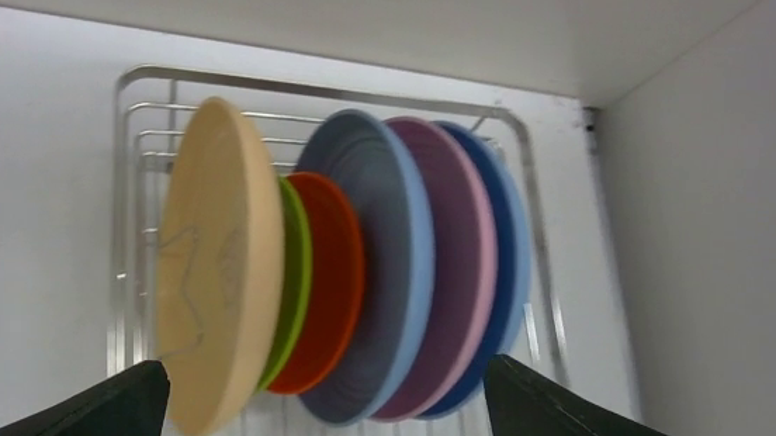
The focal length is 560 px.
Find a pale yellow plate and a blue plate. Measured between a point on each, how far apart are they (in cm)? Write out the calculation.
Pale yellow plate: at (221, 235), depth ≈ 31.3 cm
Blue plate: at (356, 151), depth ≈ 34.7 cm
Difference in the image plane ≈ 9.5 cm
Depth difference = 34.7 - 31.3 = 3.4 cm
Distance = √(difference in the image plane² + depth difference²) = √(9.5² + 3.4²) = 10.1 cm
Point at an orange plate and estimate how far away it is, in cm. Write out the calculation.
Pixel: (339, 263)
Edges: (312, 387), (331, 180)
Apparent size = √((331 - 312)² + (387 - 180)²) = 208 px
Real size ≈ 13.1 cm
Distance = focal length · real size / apparent size = 560 · 13.1 / 208 = 35.3 cm
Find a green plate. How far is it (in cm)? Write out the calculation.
Pixel: (300, 246)
Edges: (282, 368), (298, 196)
Apparent size = √((298 - 282)² + (368 - 196)²) = 173 px
Real size ≈ 10.3 cm
Distance = focal length · real size / apparent size = 560 · 10.3 / 173 = 33.3 cm
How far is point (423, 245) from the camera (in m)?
0.283
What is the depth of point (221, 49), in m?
0.494
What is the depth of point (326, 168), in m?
0.383
